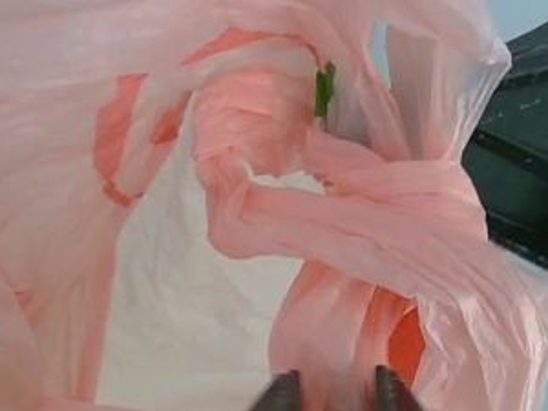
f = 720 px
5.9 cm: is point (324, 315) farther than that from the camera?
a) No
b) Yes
b

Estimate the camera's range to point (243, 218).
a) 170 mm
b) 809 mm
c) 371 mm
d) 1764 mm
a

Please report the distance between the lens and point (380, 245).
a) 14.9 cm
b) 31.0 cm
a

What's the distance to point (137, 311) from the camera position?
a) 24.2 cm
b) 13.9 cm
a

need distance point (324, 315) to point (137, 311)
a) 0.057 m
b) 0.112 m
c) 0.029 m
b

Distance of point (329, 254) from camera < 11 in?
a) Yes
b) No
a

